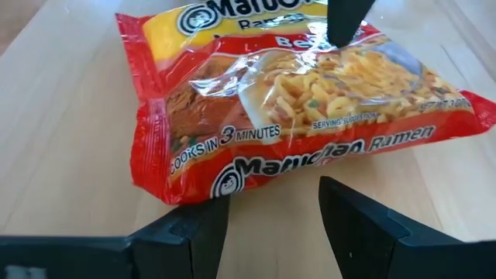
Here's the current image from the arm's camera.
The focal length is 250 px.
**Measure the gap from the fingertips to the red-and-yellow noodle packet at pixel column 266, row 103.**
1.5 inches

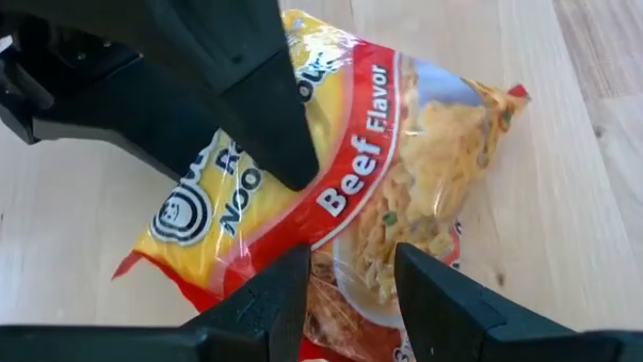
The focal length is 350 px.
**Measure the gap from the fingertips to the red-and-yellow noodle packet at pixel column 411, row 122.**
1.8 inches

